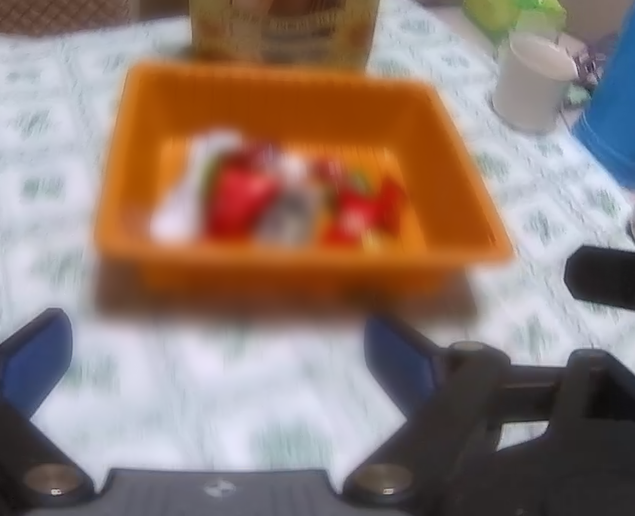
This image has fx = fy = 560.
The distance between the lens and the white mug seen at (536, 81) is 21.5 inches.
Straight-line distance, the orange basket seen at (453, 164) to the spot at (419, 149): 2.2 inches.
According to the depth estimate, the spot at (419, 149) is 19.2 inches from the camera.
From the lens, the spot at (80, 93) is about 19.7 inches away.
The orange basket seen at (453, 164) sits 17.3 inches from the camera.
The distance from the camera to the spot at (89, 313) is 13.9 inches.
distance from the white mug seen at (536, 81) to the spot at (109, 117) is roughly 17.2 inches
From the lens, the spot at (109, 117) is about 19.1 inches away.
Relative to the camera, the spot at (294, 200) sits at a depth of 16.8 inches.
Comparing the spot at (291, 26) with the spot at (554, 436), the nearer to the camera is the spot at (554, 436).
